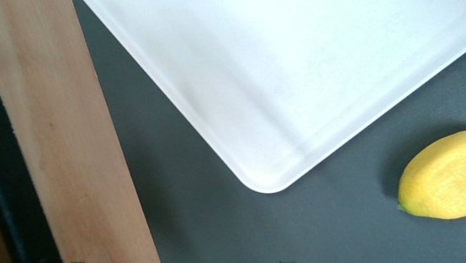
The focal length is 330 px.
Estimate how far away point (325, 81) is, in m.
0.298
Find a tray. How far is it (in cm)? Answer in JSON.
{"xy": [279, 52], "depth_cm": 30.6}
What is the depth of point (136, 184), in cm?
41.2
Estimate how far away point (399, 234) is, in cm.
30.7
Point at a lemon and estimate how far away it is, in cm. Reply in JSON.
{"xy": [433, 179], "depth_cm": 24.9}
